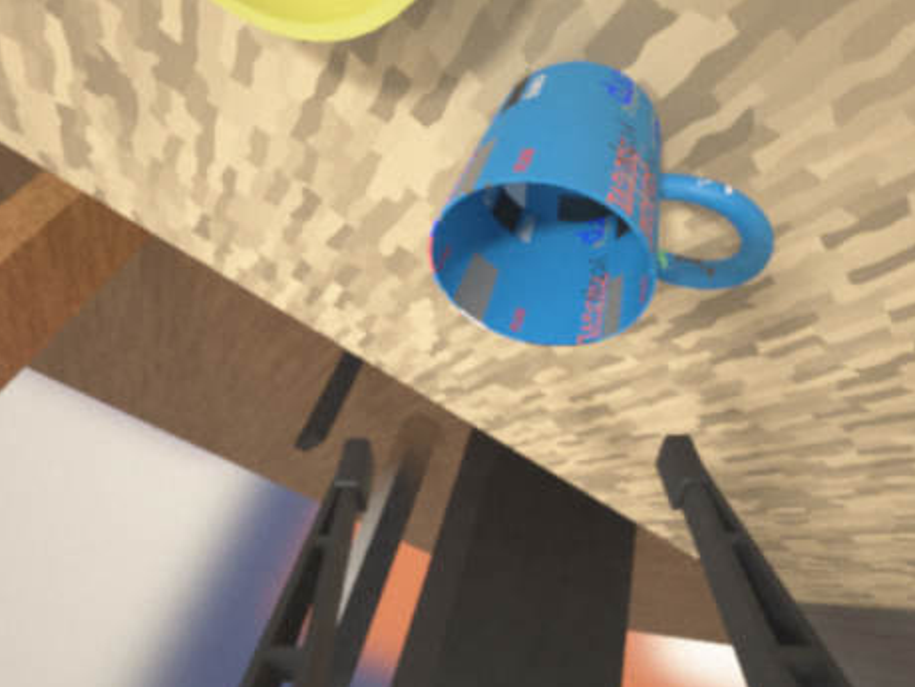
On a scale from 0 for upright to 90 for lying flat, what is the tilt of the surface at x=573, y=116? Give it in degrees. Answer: ~3 degrees
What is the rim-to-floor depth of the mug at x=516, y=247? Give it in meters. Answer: ~0.07 m
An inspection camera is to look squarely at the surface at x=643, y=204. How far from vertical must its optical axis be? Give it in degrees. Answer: ~88 degrees
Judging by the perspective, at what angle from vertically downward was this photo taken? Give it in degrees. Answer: ~57 degrees
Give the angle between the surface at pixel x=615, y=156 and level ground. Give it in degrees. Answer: ~88 degrees
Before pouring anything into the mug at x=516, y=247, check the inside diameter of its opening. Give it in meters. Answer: ~0.08 m
